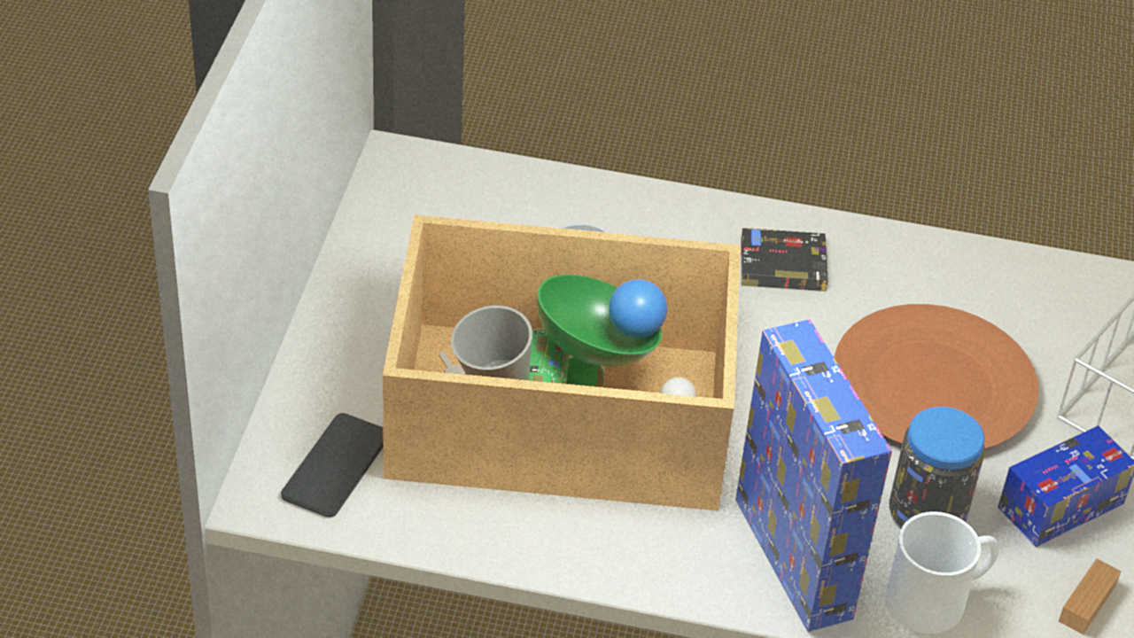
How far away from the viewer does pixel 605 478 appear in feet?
8.231

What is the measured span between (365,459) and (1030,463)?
749mm

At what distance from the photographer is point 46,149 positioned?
426.0 cm

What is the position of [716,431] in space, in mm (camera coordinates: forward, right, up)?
(2439, 162, -122)

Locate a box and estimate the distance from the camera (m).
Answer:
[1067,486], 2.490 m

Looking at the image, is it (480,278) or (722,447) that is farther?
(480,278)

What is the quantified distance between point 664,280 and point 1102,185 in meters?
1.959

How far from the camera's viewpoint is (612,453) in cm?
247.8

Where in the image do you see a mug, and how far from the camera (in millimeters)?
(936, 552), 2454 millimeters

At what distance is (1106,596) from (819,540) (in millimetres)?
359

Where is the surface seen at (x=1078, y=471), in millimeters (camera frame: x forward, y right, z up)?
(2506, 571, -171)

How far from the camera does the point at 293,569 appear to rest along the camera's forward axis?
298.2 centimetres

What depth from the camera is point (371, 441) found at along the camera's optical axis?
2.568 meters

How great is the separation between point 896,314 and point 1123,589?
45.8 cm

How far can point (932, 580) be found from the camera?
2.361m

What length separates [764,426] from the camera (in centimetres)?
240.7

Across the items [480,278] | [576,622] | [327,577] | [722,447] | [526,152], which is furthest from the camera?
[526,152]

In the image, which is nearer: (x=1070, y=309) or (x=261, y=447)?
(x=261, y=447)

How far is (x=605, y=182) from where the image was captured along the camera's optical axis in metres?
2.919
